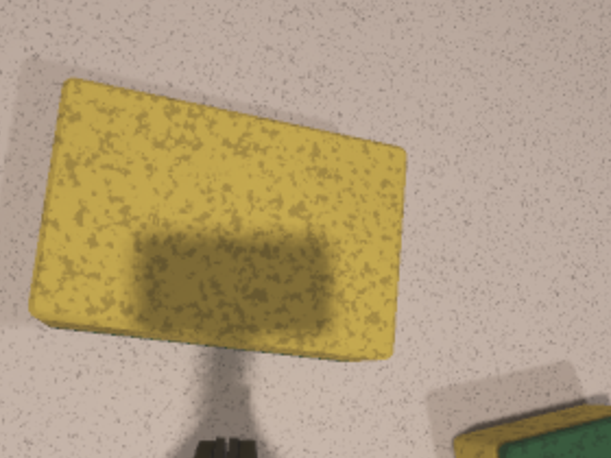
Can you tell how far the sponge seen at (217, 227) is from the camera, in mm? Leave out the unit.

167

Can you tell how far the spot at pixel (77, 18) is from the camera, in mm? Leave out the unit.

206

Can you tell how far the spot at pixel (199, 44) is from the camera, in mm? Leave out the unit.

218

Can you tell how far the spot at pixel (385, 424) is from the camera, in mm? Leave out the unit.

202

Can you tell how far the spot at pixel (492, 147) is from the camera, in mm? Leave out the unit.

247

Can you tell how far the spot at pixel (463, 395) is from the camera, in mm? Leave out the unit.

215

